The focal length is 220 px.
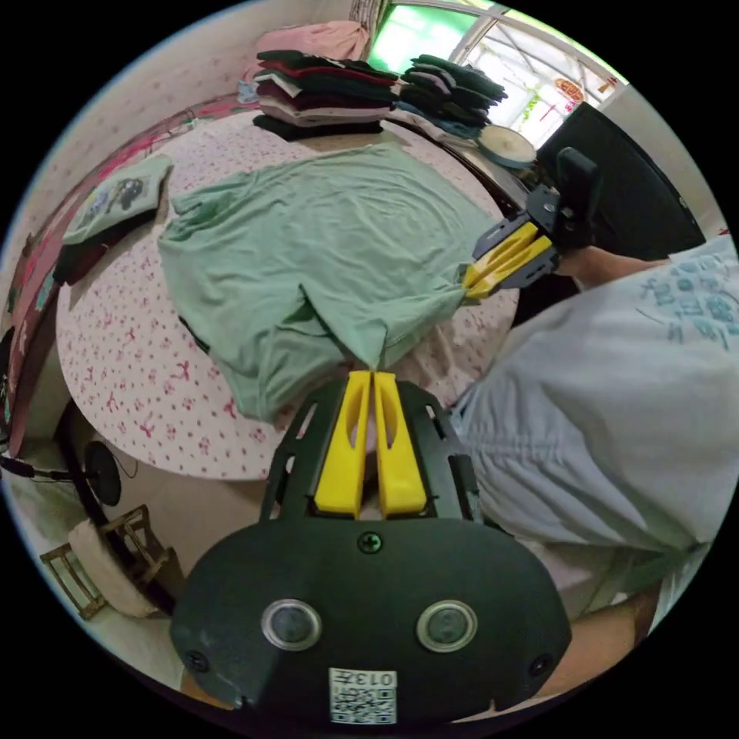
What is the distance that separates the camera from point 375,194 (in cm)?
37.5

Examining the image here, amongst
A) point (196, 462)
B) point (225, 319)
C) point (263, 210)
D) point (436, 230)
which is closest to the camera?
point (196, 462)

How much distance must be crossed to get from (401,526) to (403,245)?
1.369ft

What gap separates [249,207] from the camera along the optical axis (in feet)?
0.964

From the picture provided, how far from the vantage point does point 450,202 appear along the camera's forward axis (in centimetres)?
44.5

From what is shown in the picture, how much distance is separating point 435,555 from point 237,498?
124.2 centimetres

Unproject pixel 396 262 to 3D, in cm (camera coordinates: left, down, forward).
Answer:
(-4.0, -19.0, 34.1)

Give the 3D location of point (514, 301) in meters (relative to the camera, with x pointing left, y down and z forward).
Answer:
(-0.325, -0.167, 0.418)

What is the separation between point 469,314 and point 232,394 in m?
0.397

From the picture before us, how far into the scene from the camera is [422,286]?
0.345m

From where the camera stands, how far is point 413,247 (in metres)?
0.363

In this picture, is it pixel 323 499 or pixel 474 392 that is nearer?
pixel 323 499

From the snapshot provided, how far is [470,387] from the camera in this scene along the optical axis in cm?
33.2

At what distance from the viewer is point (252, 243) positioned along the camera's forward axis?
282 millimetres

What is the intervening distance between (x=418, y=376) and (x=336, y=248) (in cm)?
24.4

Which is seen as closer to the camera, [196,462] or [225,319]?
[196,462]

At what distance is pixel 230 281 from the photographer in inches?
10.28

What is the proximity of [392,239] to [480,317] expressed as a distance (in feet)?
0.719

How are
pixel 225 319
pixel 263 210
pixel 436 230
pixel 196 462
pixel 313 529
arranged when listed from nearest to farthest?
pixel 313 529
pixel 196 462
pixel 225 319
pixel 263 210
pixel 436 230

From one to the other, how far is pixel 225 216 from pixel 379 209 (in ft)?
0.967

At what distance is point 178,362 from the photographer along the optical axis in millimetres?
221

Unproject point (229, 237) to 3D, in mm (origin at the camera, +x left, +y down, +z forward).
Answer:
(239, -229, 273)
